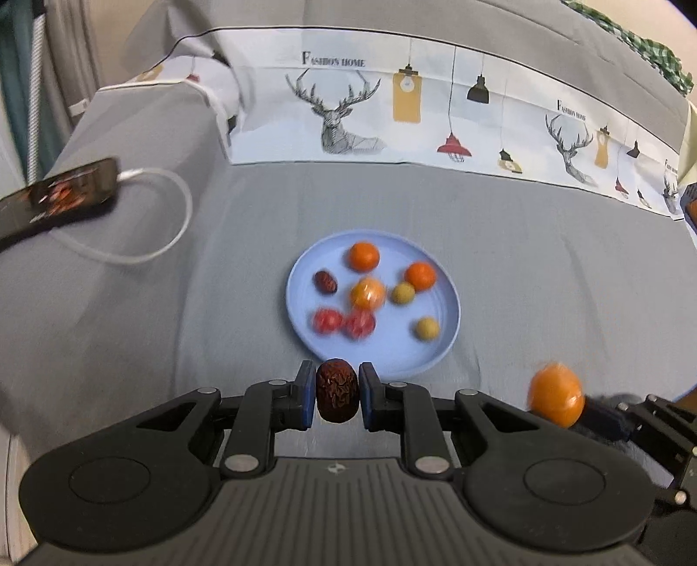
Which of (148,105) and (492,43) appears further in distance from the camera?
(492,43)

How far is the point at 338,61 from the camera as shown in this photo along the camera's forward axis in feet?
1.729

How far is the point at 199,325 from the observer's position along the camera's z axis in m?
0.337

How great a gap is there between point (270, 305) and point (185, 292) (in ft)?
0.335

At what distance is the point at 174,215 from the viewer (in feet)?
0.972

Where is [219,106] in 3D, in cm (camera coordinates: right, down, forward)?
(-19.4, -29.7, 43.8)

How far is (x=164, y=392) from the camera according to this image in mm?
256

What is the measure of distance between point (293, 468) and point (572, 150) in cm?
95.4

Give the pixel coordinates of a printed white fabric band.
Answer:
(435,108)

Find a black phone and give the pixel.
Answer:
(60, 193)

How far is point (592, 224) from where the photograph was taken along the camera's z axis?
542 millimetres

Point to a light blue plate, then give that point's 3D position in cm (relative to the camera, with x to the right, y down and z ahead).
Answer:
(439,347), at (10.9, 6.3, 34.0)

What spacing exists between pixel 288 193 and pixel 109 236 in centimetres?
30.9

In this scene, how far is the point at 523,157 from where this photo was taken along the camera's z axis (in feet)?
2.054

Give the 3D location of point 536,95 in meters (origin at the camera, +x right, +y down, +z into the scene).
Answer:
(0.468, -0.465, 0.563)

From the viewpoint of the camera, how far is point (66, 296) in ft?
0.584

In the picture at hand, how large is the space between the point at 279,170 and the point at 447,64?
427 millimetres

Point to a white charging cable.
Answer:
(189, 206)

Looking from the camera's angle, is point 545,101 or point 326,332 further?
point 545,101

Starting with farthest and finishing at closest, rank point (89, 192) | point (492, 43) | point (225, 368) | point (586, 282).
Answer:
point (492, 43)
point (586, 282)
point (225, 368)
point (89, 192)

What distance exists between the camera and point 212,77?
435 mm

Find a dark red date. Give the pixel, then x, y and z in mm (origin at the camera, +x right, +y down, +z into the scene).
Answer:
[336,395], at (-1, 42, 127)
